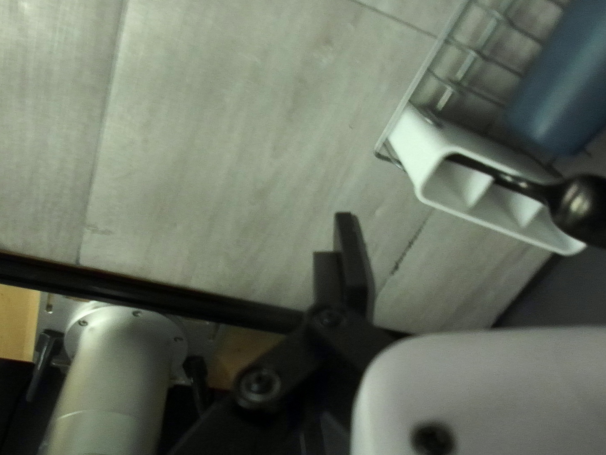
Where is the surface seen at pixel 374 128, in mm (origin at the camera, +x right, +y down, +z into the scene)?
(61, -84, 387)

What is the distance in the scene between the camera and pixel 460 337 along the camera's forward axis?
8.3 cm

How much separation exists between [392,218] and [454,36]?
170 mm

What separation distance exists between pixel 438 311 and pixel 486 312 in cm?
6.1

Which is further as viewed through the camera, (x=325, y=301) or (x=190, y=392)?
(x=190, y=392)

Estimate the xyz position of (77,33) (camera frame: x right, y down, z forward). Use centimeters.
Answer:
(-15.9, -13.7, 32.1)

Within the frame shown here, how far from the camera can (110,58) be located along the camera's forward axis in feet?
1.094

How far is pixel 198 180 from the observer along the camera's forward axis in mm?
399

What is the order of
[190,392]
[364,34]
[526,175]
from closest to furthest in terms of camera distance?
[526,175] → [364,34] → [190,392]

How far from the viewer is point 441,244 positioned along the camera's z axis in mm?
472

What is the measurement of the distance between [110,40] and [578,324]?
54.7 centimetres

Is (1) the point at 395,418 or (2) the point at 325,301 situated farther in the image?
(2) the point at 325,301

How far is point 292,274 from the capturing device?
1.556 ft

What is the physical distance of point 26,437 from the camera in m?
0.481

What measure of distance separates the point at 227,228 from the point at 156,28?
0.598 ft

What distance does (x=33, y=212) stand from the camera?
40.0cm

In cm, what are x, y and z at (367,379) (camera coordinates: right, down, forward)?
(1.1, 2.7, 8.0)

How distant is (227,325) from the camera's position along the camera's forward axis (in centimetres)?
50.6

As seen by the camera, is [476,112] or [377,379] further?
[476,112]

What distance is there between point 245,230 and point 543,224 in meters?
0.254

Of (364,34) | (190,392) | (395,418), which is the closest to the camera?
(395,418)

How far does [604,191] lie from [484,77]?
146 millimetres

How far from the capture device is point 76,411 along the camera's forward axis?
376 mm
